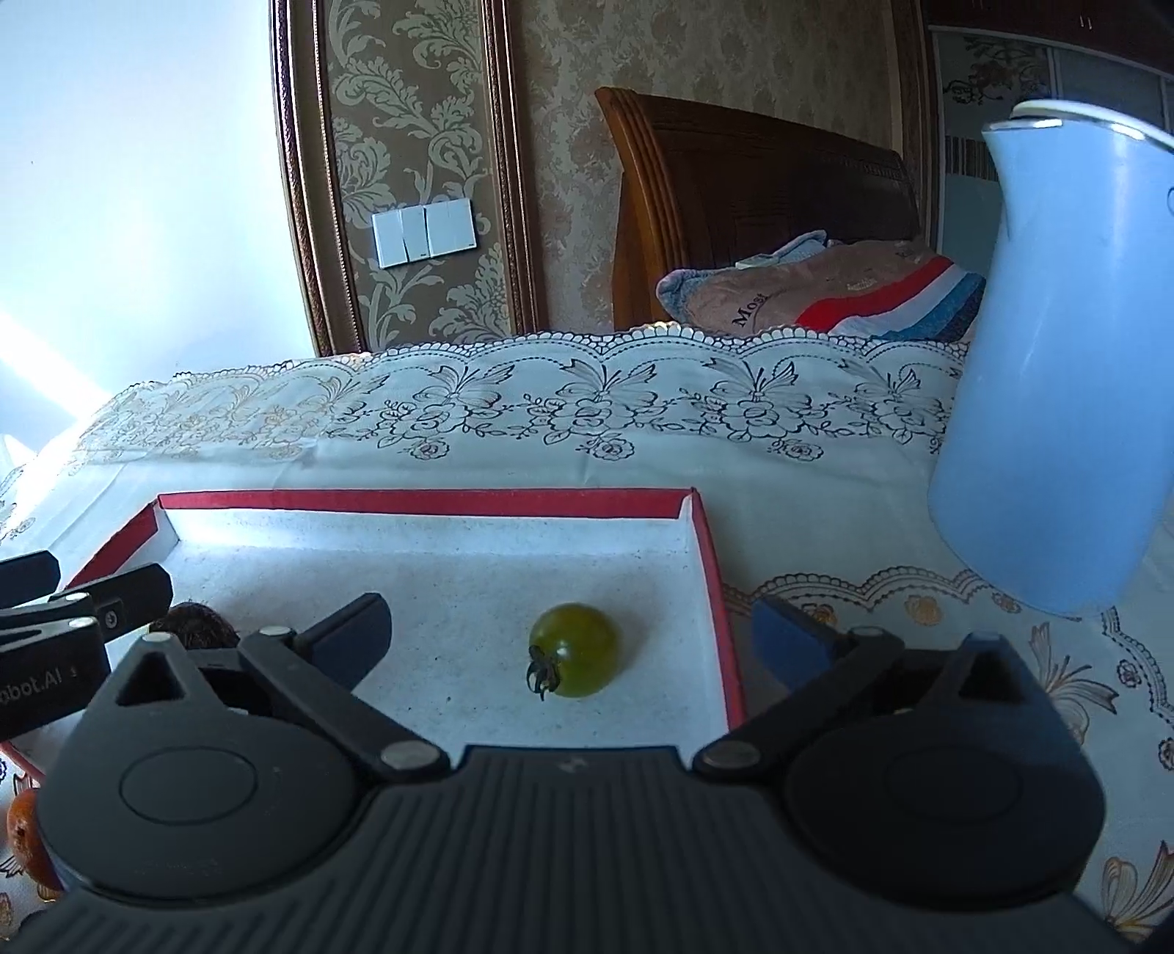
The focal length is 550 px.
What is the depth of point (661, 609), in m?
0.222
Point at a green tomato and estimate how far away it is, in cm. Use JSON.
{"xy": [577, 658], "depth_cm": 17.3}
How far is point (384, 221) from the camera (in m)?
0.771
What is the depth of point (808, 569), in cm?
23.6
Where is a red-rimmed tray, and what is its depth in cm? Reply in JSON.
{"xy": [715, 595], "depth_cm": 18.6}
